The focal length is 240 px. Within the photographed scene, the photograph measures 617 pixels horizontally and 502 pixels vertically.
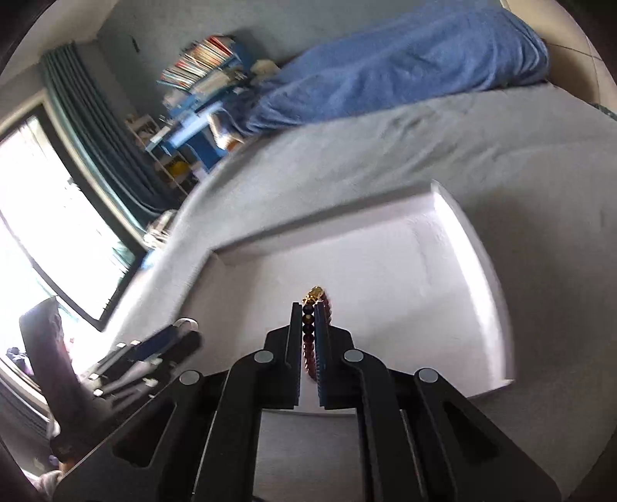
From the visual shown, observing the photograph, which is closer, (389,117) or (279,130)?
(389,117)

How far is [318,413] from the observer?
0.14 m

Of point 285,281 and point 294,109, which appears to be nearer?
point 285,281

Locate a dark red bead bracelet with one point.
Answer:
(309,340)

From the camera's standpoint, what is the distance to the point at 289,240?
0.889ft

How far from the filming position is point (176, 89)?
1.25 metres

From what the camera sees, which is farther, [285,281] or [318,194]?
[318,194]

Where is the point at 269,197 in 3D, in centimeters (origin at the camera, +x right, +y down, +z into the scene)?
(-6.7, -10.5, 43.4)

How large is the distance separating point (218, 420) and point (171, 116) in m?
2.09

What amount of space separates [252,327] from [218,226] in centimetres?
28.6

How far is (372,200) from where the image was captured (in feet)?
0.73

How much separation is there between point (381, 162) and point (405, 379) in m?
0.35

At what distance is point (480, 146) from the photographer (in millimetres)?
263

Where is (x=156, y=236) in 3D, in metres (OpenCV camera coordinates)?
(-1.036, -0.120, 1.413)

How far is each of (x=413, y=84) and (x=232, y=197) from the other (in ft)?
2.13

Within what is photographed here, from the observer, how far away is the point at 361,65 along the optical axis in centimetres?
60.7

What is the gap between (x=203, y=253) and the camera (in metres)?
0.40

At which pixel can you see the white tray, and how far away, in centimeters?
(490, 278), 11.2 centimeters

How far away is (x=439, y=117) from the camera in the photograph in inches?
15.50
